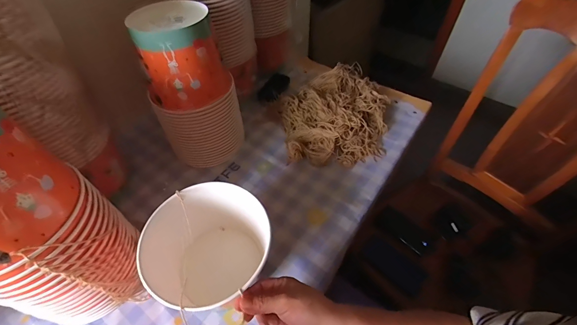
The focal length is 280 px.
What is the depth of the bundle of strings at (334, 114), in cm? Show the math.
Endpoints: (278, 102), (390, 102)
True span ≈ 26.1 cm
Apparent span = 390 − 278 = 112 px
Distance = focal length × true span / apparent span = 280 × 26.1 / 112 = 65.2 cm
